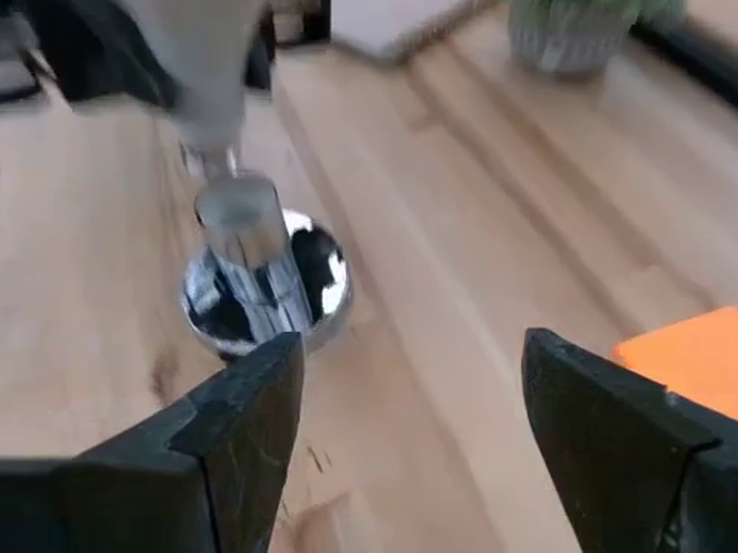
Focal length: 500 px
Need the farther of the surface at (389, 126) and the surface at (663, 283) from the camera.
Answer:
It would be the surface at (389, 126).
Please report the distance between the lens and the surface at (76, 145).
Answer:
That's 40.0 centimeters.
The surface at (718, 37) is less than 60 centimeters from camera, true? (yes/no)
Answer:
yes
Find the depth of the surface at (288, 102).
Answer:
Estimated at 41.6 centimeters.
